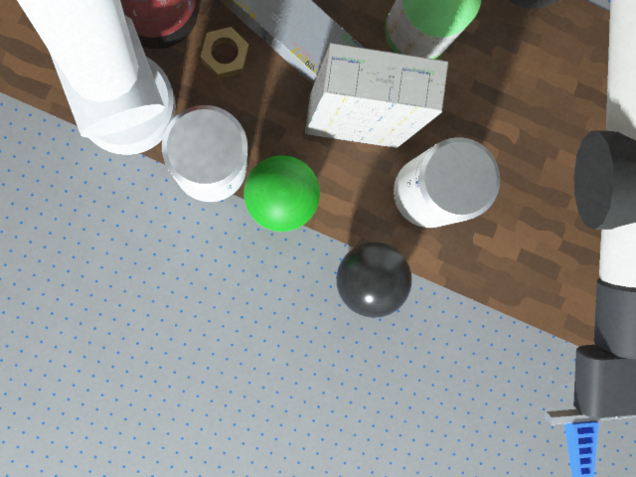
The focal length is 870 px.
Measured from the camera, the can near (447, 184) is 27 inches away.
Looking at the box near (375, 95) and the surface at (283, 161), what sits nearer the lens is the box near (375, 95).
The real-world distance between the can near (447, 184) and the surface at (290, 10) is approximately 9 inches.
